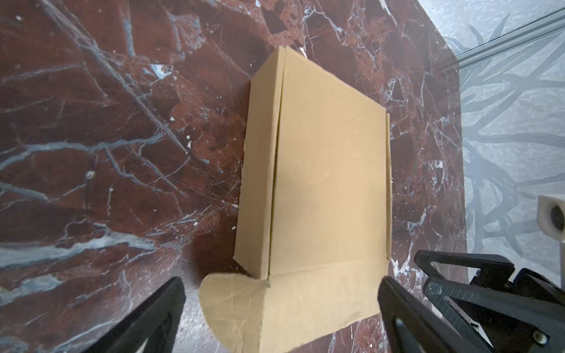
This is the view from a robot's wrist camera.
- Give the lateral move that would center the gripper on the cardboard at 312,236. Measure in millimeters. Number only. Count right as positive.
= +25
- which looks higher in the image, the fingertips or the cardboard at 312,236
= the cardboard at 312,236
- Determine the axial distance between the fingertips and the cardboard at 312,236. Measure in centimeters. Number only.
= 5.3
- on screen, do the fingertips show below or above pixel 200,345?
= above
